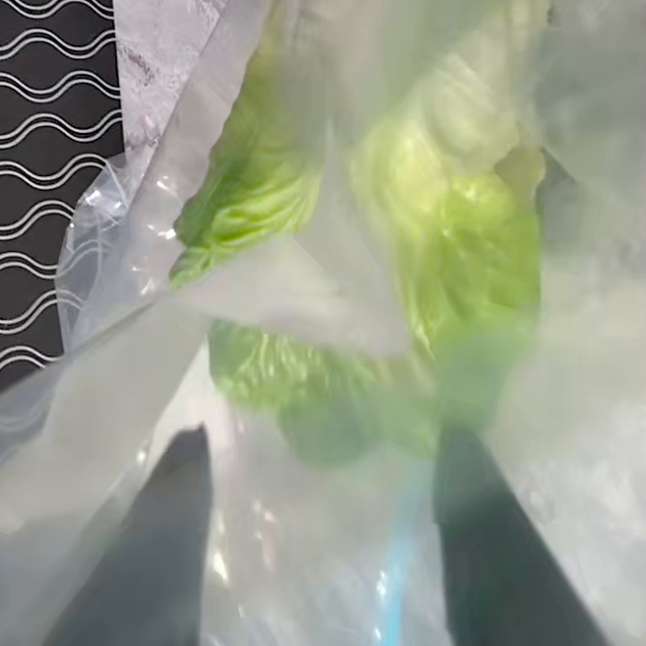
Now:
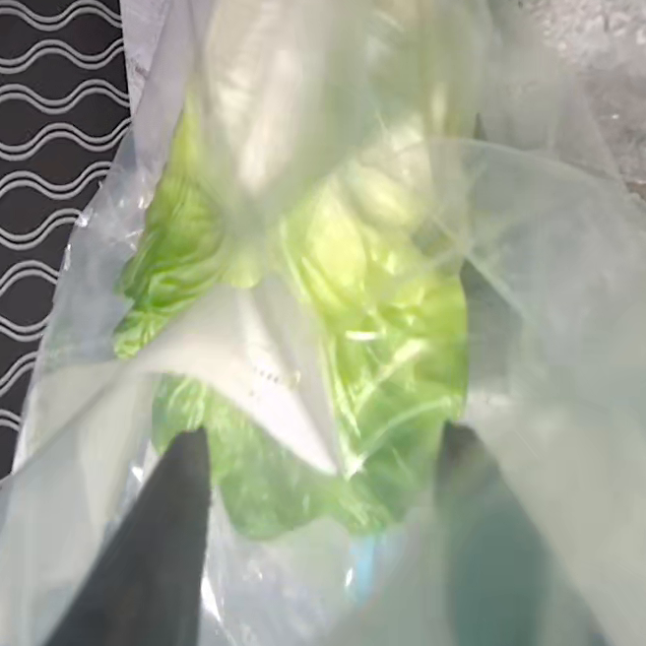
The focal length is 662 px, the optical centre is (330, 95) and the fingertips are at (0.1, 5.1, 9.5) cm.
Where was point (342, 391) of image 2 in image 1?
[417, 317]
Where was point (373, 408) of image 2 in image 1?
[449, 333]
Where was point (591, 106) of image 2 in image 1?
out of view
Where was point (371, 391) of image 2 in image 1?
[447, 317]
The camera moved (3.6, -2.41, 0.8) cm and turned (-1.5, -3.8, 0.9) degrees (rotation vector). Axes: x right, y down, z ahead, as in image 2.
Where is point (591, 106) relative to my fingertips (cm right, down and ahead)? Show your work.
Match in image 1: out of view, so can't triangulate
Estimated depth: about 18.0 cm
Right of the camera = (x - centre x) * depth / focal length = (591 - 330) * 18.0 / 662 = 7.1 cm
Down from the camera = (y - centre y) * depth / focal length = (106 - 95) * 18.0 / 662 = 0.3 cm
From the fingertips = (right, down, depth) - fingertips = (7.1, 0.3, 18.0) - (0.1, 5.1, 9.5) = (7.0, -4.8, 8.5) cm
Between the fingers? no
